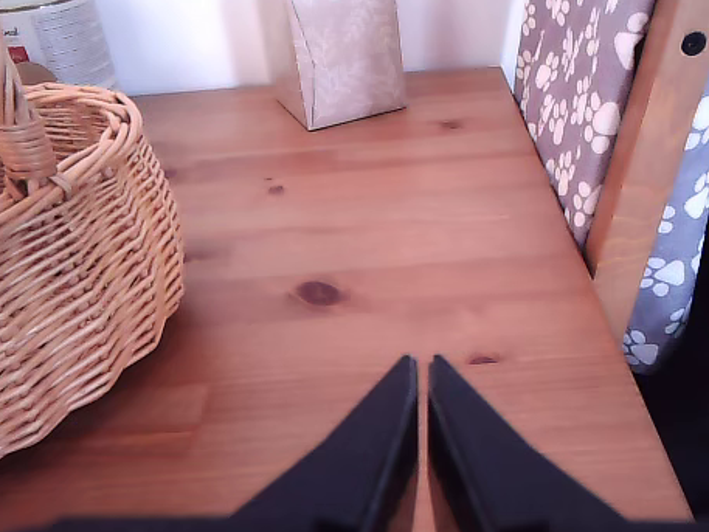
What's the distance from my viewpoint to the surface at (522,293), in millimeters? 381
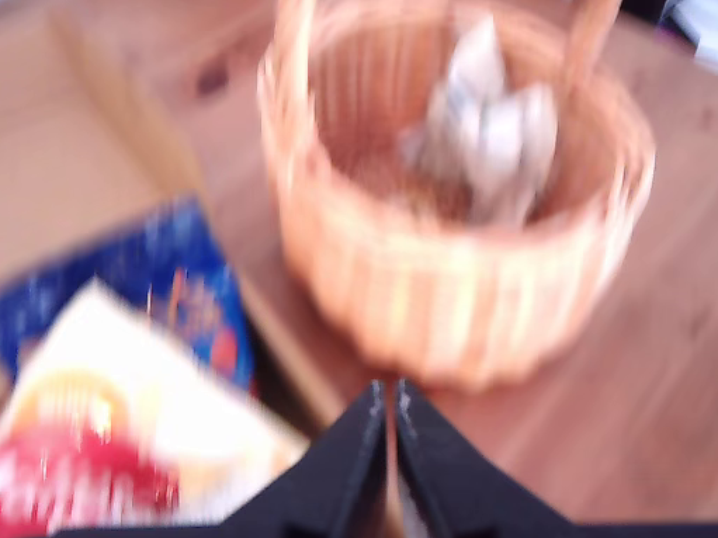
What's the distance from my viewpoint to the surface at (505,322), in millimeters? 299
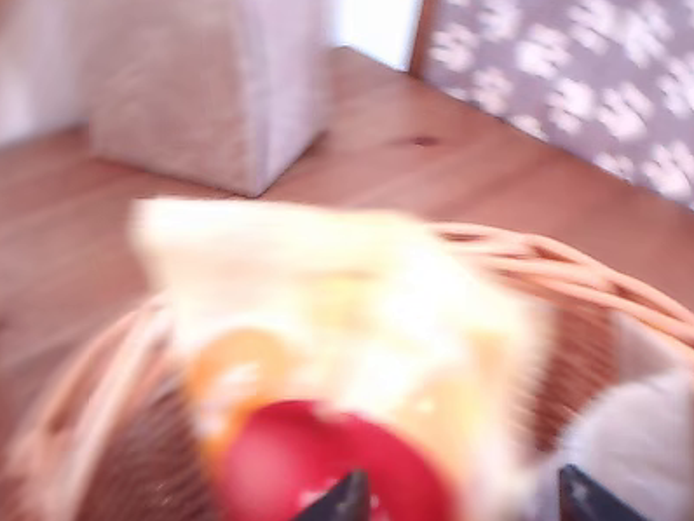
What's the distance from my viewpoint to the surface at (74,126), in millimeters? 528
